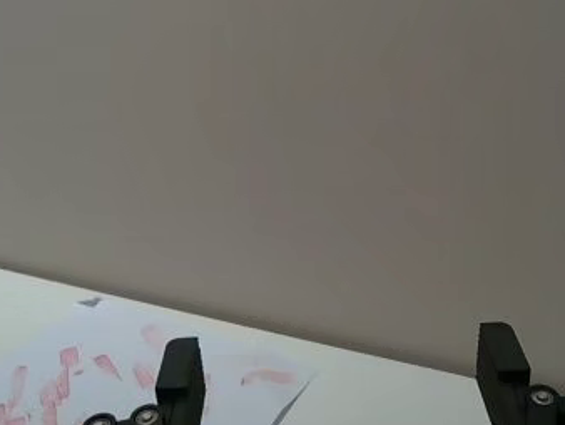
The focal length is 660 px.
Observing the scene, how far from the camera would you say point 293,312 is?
50.2 centimetres

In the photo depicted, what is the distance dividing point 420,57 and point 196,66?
0.498 feet

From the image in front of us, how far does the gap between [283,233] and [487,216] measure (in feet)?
0.473

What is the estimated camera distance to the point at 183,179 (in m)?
0.488

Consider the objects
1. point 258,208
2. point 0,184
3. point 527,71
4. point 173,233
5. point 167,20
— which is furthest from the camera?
point 0,184

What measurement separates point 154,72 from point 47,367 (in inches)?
8.63

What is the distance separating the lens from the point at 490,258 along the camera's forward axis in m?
0.419

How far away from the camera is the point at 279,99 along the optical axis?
42.8 cm

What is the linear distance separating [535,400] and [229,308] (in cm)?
39.5

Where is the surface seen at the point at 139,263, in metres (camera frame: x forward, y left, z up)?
(0.540, 0.114, -0.040)

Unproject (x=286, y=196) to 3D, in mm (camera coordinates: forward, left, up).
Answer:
(459, -3, 11)

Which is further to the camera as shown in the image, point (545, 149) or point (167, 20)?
point (167, 20)

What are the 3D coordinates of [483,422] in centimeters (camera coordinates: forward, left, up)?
(42.1, -12.9, -13.4)

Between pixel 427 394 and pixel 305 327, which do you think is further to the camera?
pixel 305 327

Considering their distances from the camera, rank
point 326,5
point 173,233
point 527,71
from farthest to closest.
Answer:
point 173,233
point 326,5
point 527,71

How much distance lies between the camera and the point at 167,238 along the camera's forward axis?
0.518 m

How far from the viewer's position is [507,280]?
1.383 ft

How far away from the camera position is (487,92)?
0.374m

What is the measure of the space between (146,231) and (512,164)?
283 millimetres

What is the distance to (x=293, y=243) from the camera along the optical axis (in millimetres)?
474

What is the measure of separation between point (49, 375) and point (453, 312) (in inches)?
11.09

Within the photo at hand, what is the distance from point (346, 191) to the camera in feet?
1.440

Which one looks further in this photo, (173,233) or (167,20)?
(173,233)
